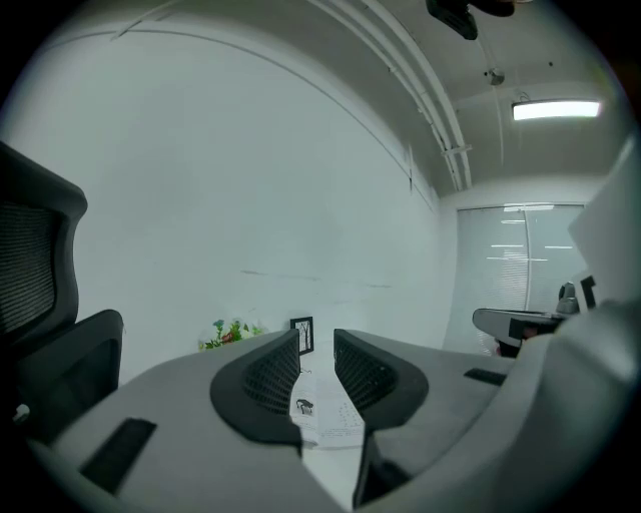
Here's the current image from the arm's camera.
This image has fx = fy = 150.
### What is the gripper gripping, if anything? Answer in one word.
Nothing

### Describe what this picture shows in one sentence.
A fisheye view from a gripper with two black ribbed fingers shows a pale room with a black mesh chair, a small black-framed picture, some greenery, and a lit ceiling light.

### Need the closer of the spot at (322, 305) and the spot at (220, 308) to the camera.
the spot at (220, 308)

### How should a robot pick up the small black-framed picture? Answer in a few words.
Grip the frame's edges gently.

